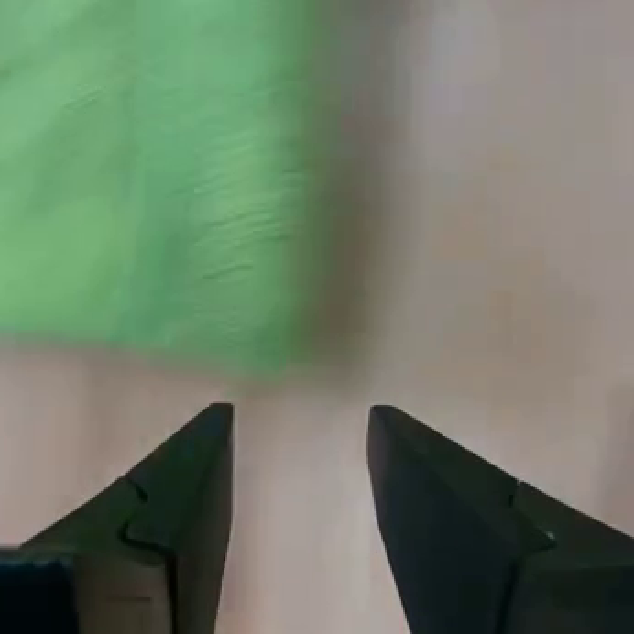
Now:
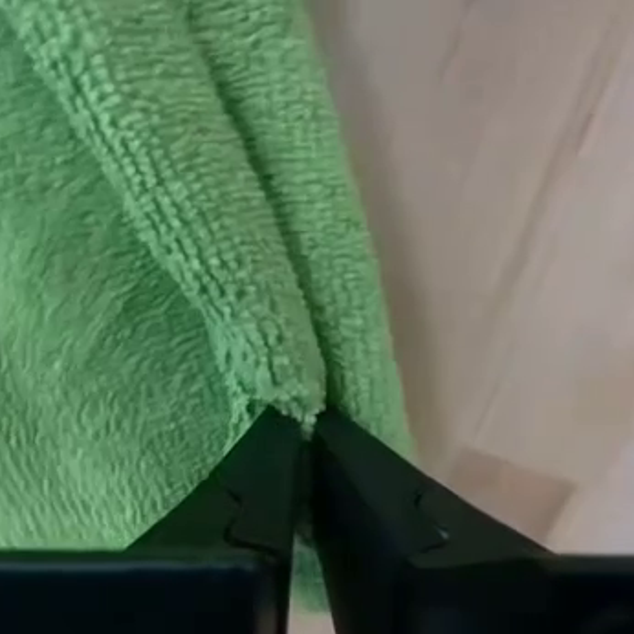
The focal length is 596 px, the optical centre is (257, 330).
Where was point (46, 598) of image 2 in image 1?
on the gripper
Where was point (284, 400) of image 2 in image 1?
moved
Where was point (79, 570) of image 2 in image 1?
on the gripper
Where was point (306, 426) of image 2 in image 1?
on the gripper
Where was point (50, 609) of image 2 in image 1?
on the gripper
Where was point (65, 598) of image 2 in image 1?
on the gripper
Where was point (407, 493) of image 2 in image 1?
on the gripper
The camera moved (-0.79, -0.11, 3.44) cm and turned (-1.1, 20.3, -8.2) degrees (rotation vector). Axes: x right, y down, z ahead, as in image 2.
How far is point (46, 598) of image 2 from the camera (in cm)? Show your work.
In image 1: it moves with the camera, so can't triangulate
Depth ≈ 3.5 cm
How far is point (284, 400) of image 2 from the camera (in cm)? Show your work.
In image 1: it moved, so can't triangulate
Depth ≈ 10.1 cm
